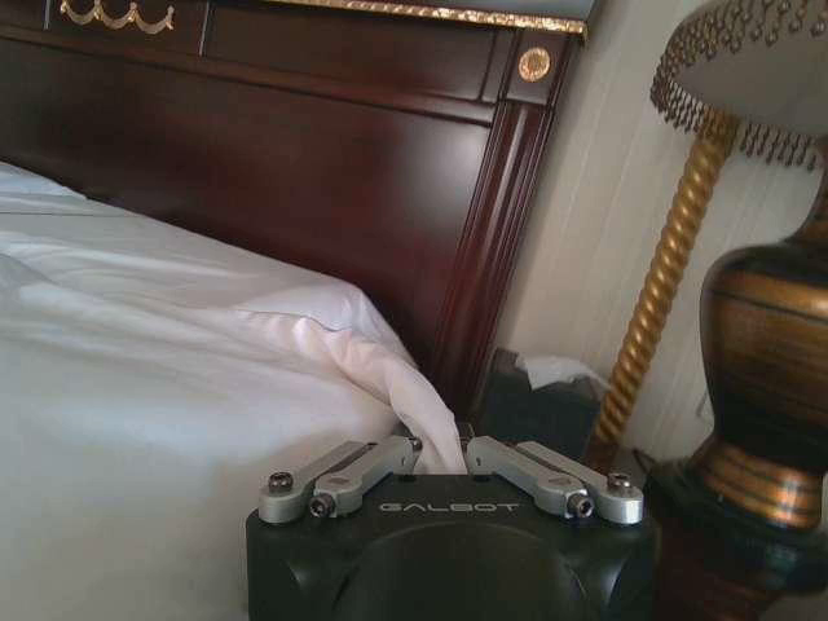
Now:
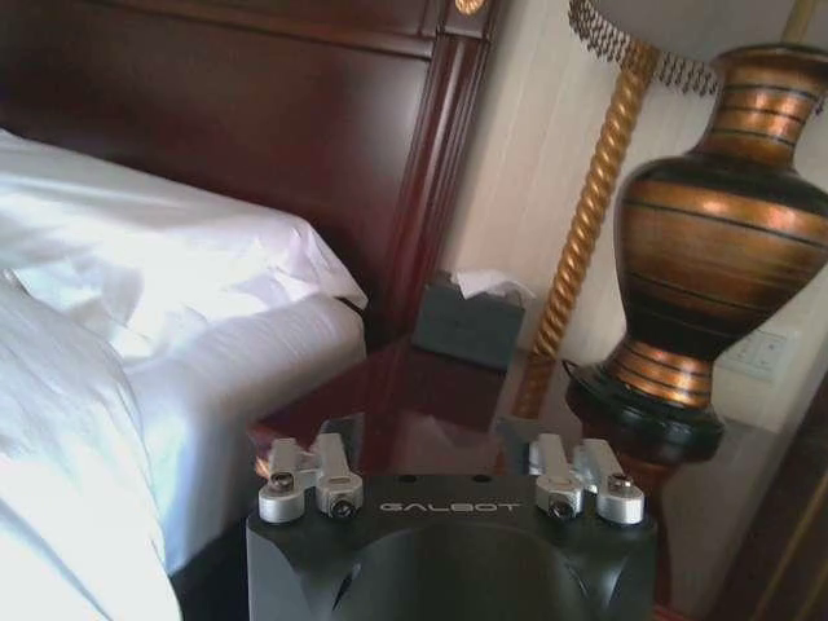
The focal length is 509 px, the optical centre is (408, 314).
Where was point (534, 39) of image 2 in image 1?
[600, 105]
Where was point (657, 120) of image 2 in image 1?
[736, 190]
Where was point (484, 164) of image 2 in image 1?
[544, 231]
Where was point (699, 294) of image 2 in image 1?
[809, 403]
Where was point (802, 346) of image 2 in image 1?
out of view
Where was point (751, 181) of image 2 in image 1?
out of view
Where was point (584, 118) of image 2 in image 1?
[653, 186]
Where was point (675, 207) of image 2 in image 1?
[781, 305]
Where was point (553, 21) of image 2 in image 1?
[620, 87]
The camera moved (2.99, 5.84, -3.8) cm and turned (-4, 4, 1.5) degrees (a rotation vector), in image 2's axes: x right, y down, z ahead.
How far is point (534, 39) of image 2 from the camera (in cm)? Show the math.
Match in image 1: (600, 105)
Lens distortion: small
Corrected for the turn = (600, 105) rotated by (4, -4, -1.5) degrees = (560, 63)
Parallax in x = 560 - 534 = 26 px
Pixels from centre = 560 - 408 = 152 px
Depth = (focal length · move right - pixels from centre · move ahead) / parallax = (509 · 2.99 - 152 · (-3.8)) / 26 = (1521.91 - (-577.6)) / 26 = 2099.51 / 26 = 80.8 cm
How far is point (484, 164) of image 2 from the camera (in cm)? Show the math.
Match in image 1: (544, 231)
Lens distortion: small
Corrected for the turn = (544, 231) rotated by (4, -4, -1.5) degrees = (506, 193)
Parallax in y = 193 - 164 = 29 px
Pixels from centre = 193 - 314 = -121 px
Depth = (focal length · move down - pixels from centre · move ahead) / parallax = (509 · 5.84 - (-121) · (-3.8)) / 29 = (2972.56 - 459.8) / 29 = 2512.76 / 29 = 86.6 cm
